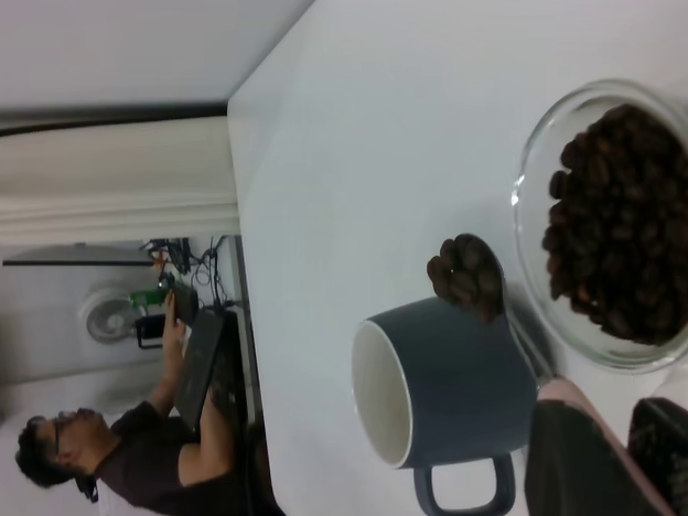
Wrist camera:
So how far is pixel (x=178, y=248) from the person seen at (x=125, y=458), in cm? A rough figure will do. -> 64 cm
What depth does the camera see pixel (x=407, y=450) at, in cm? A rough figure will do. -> 32 cm
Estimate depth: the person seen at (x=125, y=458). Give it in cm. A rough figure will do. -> 195 cm
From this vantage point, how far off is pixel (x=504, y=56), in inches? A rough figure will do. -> 14 in
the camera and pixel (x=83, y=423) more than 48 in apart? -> yes
